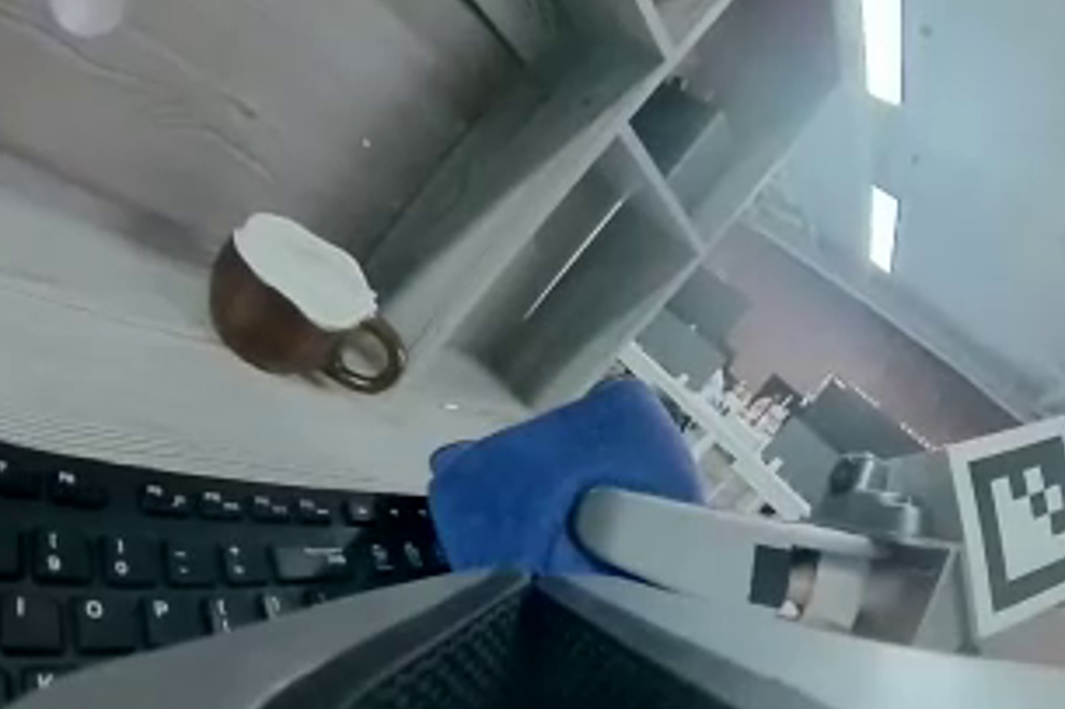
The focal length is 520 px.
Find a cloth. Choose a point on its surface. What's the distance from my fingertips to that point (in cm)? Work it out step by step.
Where the fingertips would meet: at (567, 559), depth ≈ 11.0 cm
Cloth: at (508, 494), depth ≈ 19.5 cm
Forward = object depth - fingertip depth = 19.5 - 11.0 = 8.5 cm
Right of the fingertips ≈ -1.7 cm
Down from the fingertips ≈ 1.4 cm
Straight-line distance = √(forward² + right² + down²) = √(8.5² + (-1.7)² + 1.4²) = 8.8 cm
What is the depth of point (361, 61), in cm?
37.7
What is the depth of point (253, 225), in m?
0.297
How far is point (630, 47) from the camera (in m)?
0.392
